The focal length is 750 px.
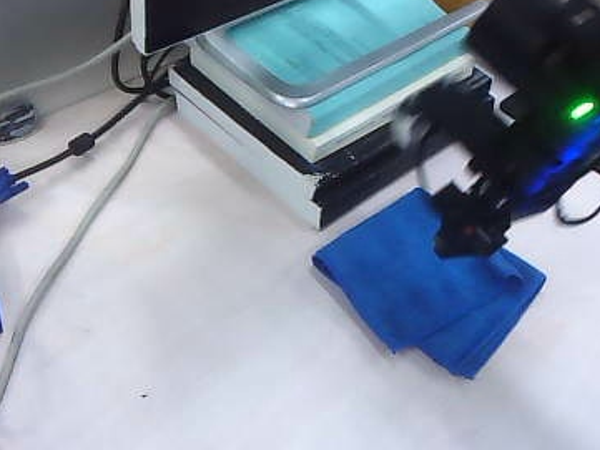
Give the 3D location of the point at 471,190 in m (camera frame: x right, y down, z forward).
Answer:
(0.124, -0.025, 0.540)

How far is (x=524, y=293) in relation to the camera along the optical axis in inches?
26.66

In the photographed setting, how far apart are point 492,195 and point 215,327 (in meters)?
0.250

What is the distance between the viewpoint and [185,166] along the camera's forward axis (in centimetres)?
74.1

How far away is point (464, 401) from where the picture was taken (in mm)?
608

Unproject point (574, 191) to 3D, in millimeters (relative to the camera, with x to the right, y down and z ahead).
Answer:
(295, -36, 802)

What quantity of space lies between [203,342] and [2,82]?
1.013ft

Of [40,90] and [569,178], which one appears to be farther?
[40,90]

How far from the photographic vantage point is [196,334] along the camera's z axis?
61.6 centimetres

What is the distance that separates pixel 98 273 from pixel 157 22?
0.723ft

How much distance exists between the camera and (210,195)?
722 millimetres

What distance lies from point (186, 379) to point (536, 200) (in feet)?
0.963

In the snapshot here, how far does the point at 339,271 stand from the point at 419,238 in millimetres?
96

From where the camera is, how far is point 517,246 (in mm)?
735

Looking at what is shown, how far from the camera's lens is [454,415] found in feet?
1.965

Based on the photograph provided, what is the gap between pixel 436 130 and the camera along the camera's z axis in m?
0.560

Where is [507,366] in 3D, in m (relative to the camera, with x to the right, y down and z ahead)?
(0.177, 0.120, 0.637)

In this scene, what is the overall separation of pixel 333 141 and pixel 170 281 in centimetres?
19.6

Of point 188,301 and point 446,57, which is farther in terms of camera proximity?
point 446,57

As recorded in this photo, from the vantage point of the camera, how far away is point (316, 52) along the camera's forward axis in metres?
0.730

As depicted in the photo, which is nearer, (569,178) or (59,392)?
(569,178)

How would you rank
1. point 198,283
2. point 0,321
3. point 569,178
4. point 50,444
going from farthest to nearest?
point 198,283
point 0,321
point 50,444
point 569,178

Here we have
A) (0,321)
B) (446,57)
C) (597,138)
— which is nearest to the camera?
(597,138)
